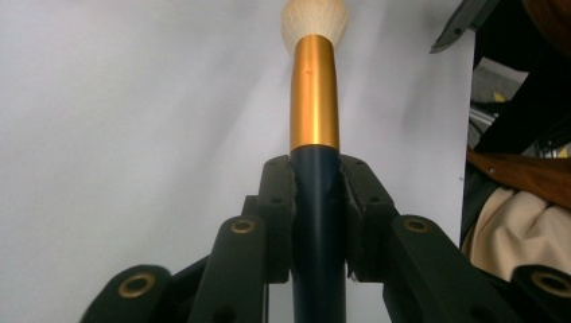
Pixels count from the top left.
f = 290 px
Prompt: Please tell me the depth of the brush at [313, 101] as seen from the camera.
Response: The brush at [313, 101] sits about 9.8 centimeters away.

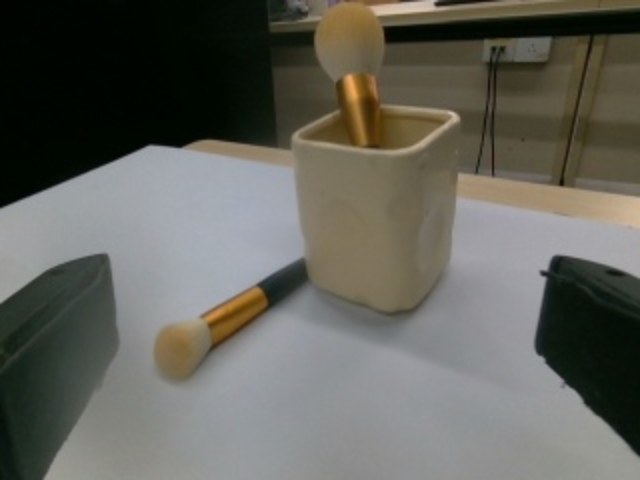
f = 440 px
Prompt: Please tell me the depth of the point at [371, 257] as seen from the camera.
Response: The point at [371, 257] sits about 25.2 centimeters away.

